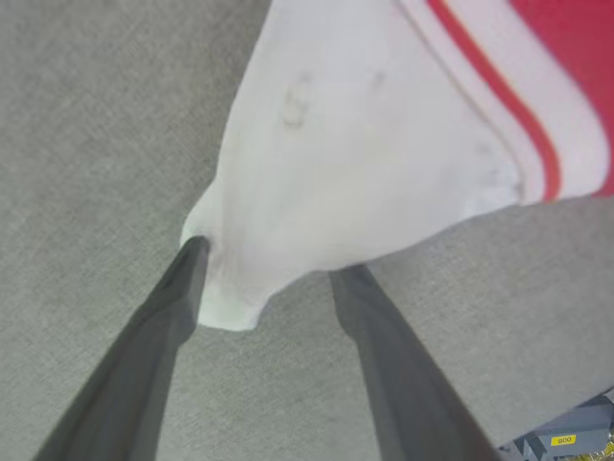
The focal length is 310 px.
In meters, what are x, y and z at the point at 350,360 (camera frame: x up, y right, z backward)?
(-0.056, 0.018, -0.137)

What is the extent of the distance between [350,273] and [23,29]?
0.440 feet

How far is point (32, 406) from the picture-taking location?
0.14 m

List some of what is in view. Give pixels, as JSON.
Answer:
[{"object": "white sleeve", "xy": [336, 159]}]

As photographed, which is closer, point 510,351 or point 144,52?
point 144,52

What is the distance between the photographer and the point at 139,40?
0.09 metres

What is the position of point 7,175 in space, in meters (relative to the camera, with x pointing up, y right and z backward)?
(0.021, -0.114, -0.106)

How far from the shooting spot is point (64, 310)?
12.5 centimetres

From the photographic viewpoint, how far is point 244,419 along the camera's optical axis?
0.485 feet

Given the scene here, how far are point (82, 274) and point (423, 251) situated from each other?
5.29 inches

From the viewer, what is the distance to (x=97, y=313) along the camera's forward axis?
12.5cm

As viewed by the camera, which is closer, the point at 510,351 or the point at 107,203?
the point at 107,203

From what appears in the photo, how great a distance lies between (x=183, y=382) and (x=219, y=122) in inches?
4.53

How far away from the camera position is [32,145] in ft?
0.34

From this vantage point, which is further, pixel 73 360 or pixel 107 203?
pixel 73 360

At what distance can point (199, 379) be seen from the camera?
0.14 meters

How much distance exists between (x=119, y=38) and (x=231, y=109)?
4.3cm

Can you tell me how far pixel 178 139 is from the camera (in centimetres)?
10.3
